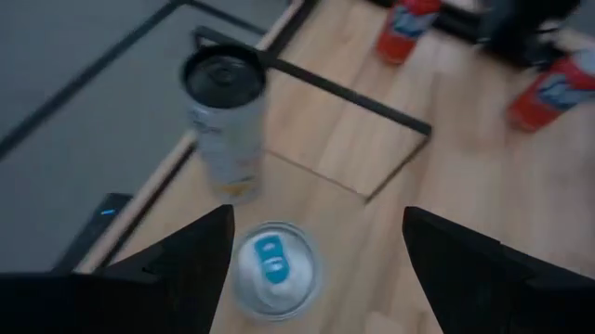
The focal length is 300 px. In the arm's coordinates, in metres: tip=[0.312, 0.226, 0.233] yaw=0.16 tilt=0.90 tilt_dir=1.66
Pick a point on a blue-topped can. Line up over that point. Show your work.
Blue-topped can: pixel (271, 269)
Spot straight below the gripper: (308, 265)
Offset right in the image ≈ -0.020 m
Offset up in the image ≈ -0.003 m
Image right, in the arm's axes = (cos(yaw), sin(yaw)) = (cos(0.16), sin(0.16)) = (0.987, 0.159)
Image up, in the arm's axes = (-sin(yaw), cos(yaw)) = (-0.159, 0.987)
Move = offset right * image right + offset up * image up = -0.020 * (0.987, 0.159) + (-0.003) * (-0.159, 0.987) = (-0.019, -0.006) m
Goal = tip + move = (0.312, 0.226) + (-0.019, -0.006) = (0.293, 0.220) m
Length of the move = sqrt((-0.019)^2 + (-0.006)^2) = 0.01992 m
Lined up before the move (within 0.02 m)? 0.01992 < 0.02, so yes
